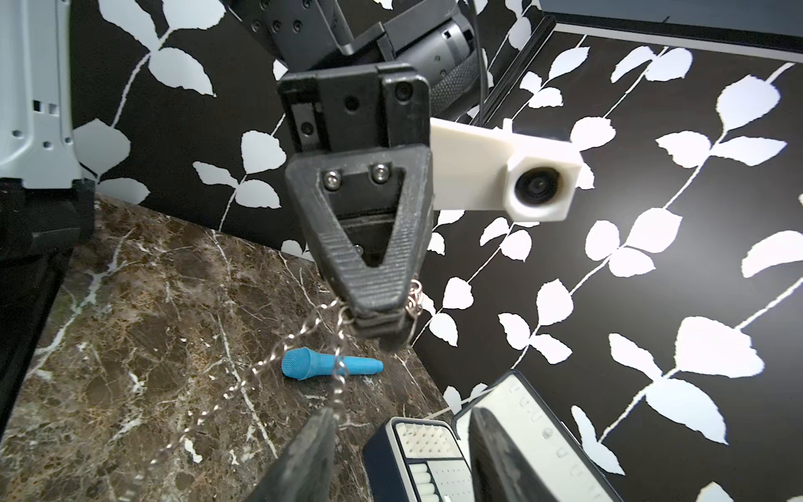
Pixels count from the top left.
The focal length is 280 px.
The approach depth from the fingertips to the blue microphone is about 27.5 cm.
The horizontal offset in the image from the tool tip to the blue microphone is 15.3 cm left.
